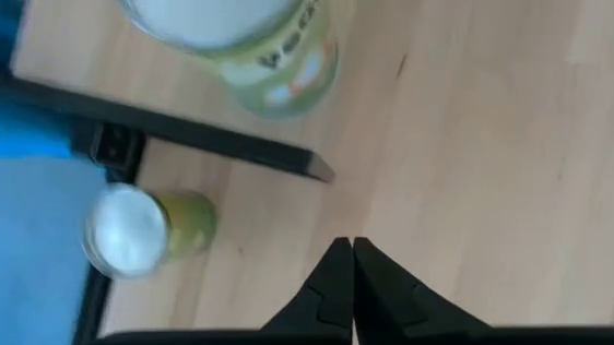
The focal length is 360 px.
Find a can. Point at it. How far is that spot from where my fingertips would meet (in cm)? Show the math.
Where the fingertips would meet: at (356, 255), depth ≈ 10.9 cm
Can: at (150, 227), depth ≈ 25.9 cm
Forward = object depth − fingertip depth = 25.9 − 10.9 = 15.0 cm
Right of the fingertips ≈ -13.7 cm
Down from the fingertips ≈ 0.6 cm
Straight-line distance = √(forward² + right² + down²) = √(15.0² + (-13.7)² + 0.6²) = 20.3 cm
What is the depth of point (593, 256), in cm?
31.4
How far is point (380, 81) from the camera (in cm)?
33.5
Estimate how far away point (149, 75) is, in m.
0.21
